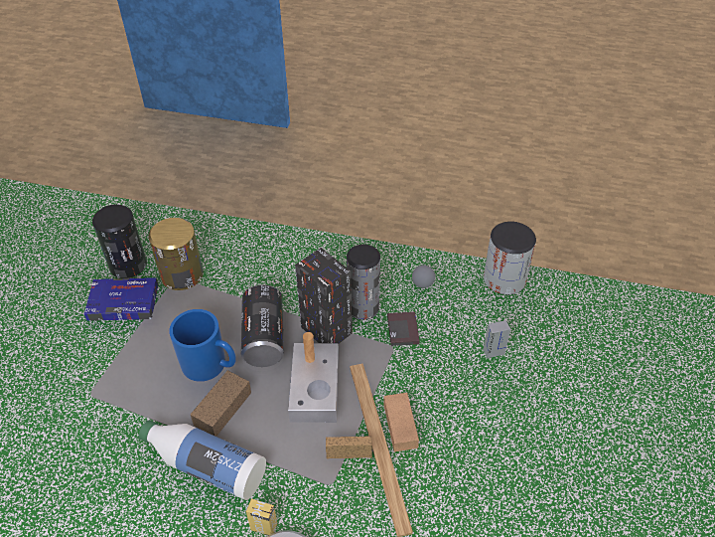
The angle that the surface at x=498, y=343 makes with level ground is 90 deg.
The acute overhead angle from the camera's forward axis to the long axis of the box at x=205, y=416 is 31 deg.
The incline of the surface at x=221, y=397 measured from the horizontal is 0 deg.
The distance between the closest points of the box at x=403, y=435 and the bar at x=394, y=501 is 8 millimeters.
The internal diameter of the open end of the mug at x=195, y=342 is 64 millimeters.
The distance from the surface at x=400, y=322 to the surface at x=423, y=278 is 89 millimeters.
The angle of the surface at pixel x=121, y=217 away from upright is 89 deg.
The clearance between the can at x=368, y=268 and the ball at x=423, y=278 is 70 millimeters.
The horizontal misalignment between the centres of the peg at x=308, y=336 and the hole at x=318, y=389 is 59 millimeters.
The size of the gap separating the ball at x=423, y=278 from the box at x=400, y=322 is 52 millimeters.
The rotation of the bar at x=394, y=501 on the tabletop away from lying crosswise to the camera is 77 deg.
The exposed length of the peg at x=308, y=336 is 57 millimeters.
